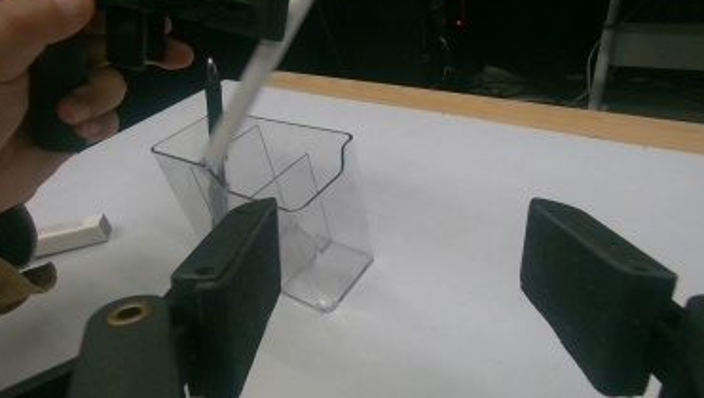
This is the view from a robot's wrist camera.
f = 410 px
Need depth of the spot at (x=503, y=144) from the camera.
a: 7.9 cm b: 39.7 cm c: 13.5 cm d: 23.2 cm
b: 39.7 cm
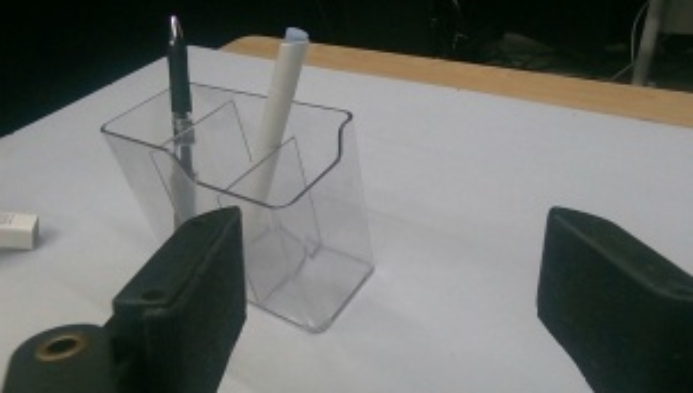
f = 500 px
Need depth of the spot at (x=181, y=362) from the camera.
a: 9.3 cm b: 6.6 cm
b: 6.6 cm
